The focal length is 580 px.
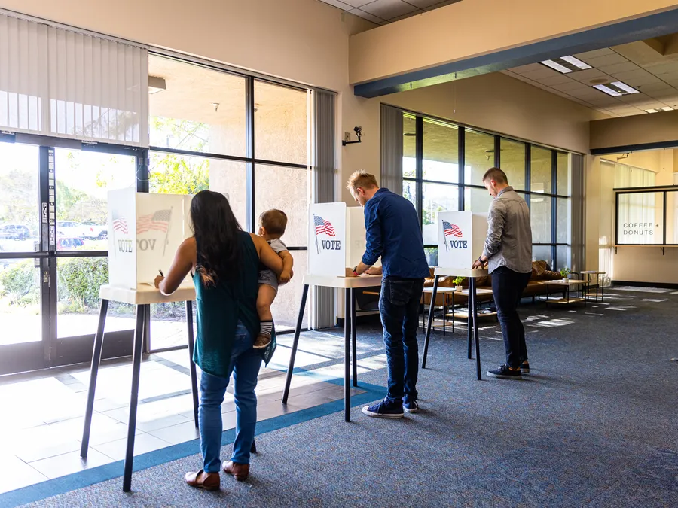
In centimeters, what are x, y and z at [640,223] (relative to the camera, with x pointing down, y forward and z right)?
(-81, 1450, 788)

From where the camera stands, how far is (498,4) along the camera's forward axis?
6.29m

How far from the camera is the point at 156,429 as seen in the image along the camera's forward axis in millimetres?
3698

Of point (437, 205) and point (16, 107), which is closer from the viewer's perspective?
point (16, 107)

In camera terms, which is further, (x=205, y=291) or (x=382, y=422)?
(x=382, y=422)

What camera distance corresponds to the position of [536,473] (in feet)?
9.34

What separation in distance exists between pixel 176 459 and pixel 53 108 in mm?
3564

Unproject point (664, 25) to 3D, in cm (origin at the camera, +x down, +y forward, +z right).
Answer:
(-216, 523, 307)

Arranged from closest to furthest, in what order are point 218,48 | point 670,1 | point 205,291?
point 205,291 → point 670,1 → point 218,48

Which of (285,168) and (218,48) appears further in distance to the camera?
(285,168)

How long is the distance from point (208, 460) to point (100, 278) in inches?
140

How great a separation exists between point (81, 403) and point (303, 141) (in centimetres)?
435

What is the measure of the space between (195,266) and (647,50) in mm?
8441

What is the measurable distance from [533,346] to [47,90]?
5.36m

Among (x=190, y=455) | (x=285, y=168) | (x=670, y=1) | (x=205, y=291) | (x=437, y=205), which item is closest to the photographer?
(x=205, y=291)

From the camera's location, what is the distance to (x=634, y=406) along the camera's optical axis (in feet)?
13.0

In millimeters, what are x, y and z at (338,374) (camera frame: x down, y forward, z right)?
(1064, 5091, 2)

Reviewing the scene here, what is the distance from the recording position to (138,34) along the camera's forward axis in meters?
5.71

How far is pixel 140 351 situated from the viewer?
2.84 metres

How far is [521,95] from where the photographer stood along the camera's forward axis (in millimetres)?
10847

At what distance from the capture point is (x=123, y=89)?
569cm

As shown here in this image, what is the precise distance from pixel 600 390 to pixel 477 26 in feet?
14.0

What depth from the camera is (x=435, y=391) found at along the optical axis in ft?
14.4
